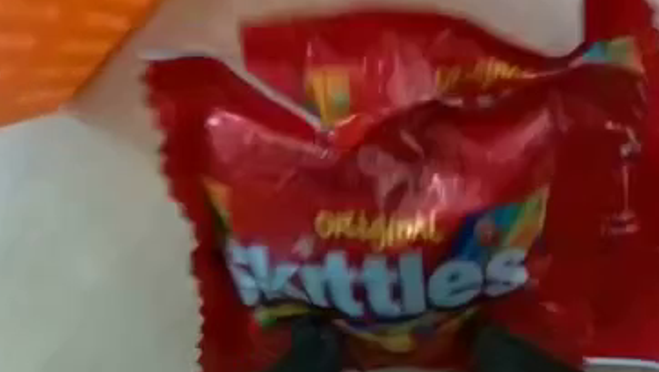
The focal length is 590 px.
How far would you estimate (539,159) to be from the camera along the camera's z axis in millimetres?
89

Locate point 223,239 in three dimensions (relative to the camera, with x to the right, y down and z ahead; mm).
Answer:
(-18, 9, 98)

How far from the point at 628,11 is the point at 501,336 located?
2.14 inches

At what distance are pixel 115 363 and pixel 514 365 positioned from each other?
0.10 metres

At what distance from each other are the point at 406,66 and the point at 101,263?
0.09m

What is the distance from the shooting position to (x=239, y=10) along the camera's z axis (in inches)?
5.12

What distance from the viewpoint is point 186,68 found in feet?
0.31

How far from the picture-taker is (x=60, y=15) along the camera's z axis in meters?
0.11

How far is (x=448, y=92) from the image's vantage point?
0.297ft

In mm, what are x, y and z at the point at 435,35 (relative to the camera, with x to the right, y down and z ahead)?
(16, -23, 92)

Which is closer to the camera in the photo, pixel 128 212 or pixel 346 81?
pixel 346 81

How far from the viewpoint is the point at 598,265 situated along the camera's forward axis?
0.322 feet

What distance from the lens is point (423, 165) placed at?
0.290 feet

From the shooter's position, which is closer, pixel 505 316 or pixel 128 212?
pixel 505 316

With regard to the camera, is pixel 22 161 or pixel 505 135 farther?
pixel 22 161

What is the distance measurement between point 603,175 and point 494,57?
26 mm

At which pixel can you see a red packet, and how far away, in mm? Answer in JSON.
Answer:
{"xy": [432, 267], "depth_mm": 90}

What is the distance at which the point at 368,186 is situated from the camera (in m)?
0.09
